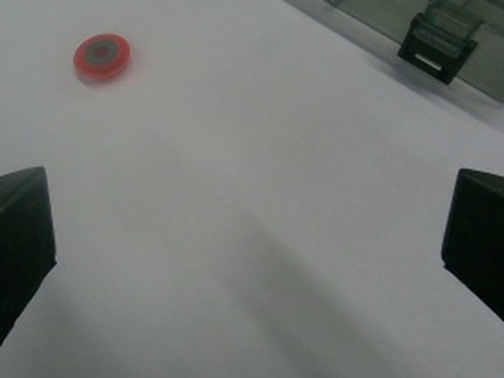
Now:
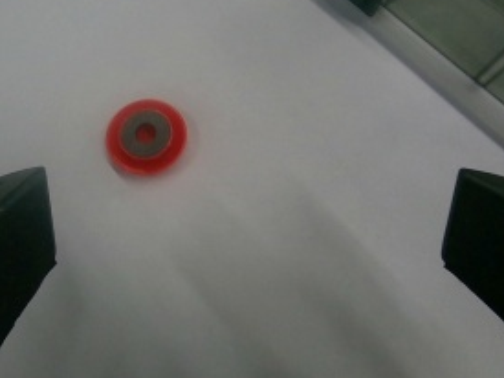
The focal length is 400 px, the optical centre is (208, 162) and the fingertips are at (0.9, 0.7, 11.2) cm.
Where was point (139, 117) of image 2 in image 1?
[97, 43]
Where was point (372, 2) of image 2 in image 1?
out of view
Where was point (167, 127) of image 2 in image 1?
[116, 47]
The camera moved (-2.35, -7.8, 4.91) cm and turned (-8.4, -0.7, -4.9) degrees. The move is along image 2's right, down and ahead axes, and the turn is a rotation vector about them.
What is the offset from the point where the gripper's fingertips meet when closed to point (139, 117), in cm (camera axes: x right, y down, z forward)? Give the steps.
In image 1: (97, 43)
Lens distortion: small
With the camera's turn undone = (97, 43) rotated by (8.4, 0.7, 4.9) degrees = (110, -33)
Disparity in y = -33 − 117 = -150 px
Pixels from centre = -33 − 162 = -195 px
Depth = (focal length × move down − pixels from centre × move ahead) / disparity = (400 × (-7.8) − (-195) × 4.91) / (-150) = (-3120 − (-957.45)) / (-150) = -2162.55 / (-150) = 14.4 cm
Right of the camera = (x − centre x) × depth / focal length = (139 − 208) × 14.4 / 400 = -2.5 cm
Down from the camera = (y − centre y) × depth / focal length = (117 − 162) × 14.4 / 400 = -1.6 cm
From the fingertips = (right, down, depth) − fingertips = (-2.5, -1.6, 14.4) − (0.9, 0.7, 11.2) = (-3.4, -2.3, 3.2) cm
Is that point where the fingertips would close? no
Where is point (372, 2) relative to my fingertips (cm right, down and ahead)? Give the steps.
In image 1: out of view, so can't triangulate
Estimated depth ≈ 15.0 cm
Right of the camera = (x − centre x) × depth / focal length = (372 − 208) × 15.0 / 400 = 6.2 cm
Down from the camera = (y − centre y) × depth / focal length = (2 − 162) × 15.0 / 400 = -6.0 cm
From the fingertips = (right, down, depth) − fingertips = (6.2, -6.0, 15.0) − (0.9, 0.7, 11.2) = (5.3, -6.7, 3.8) cm
Is that point where the fingertips would close? no
